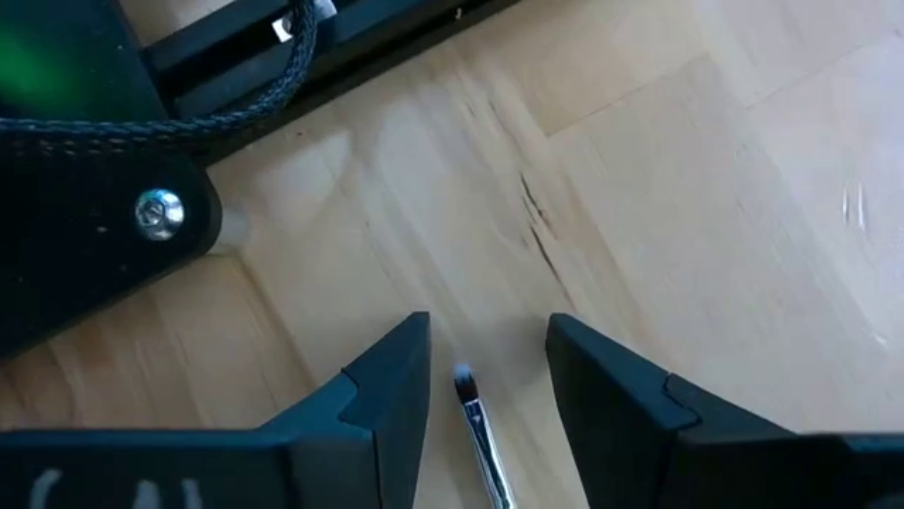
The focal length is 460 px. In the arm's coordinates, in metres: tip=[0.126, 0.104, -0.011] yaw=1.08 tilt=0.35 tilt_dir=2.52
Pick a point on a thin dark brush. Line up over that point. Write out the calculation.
Thin dark brush: pixel (466, 386)
Where the gripper would land: (497, 337)
Offset right in the image: about -0.008 m
Offset up in the image: about -0.011 m
Image right, in the arm's axes = (cos(yaw), sin(yaw)) = (cos(1.08), sin(1.08)) = (0.471, 0.882)
Image up, in the arm's axes = (-sin(yaw), cos(yaw)) = (-0.882, 0.471)
Move = offset right * image right + offset up * image up = -0.008 * (0.471, 0.882) + (-0.011) * (-0.882, 0.471) = (0.006, -0.012) m
New position = tip + move = (0.126, 0.104) + (0.006, -0.012) = (0.132, 0.092) m
Length of the move = sqrt(0.006^2 + (-0.012)^2) = 0.013 m
Lined up before the move (within 0.02 m)? 0.013 < 0.02, so yes
